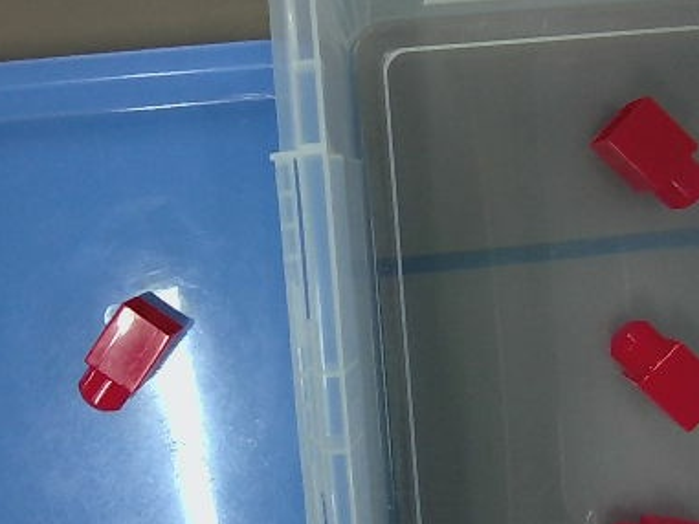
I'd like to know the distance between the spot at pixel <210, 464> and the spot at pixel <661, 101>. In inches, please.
12.4 in
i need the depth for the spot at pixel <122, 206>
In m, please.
0.462 m
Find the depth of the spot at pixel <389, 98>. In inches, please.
18.0 in
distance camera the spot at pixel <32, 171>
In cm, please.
46.0 cm
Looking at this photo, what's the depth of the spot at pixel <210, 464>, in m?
0.471 m
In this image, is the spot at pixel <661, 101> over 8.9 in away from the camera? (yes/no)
yes
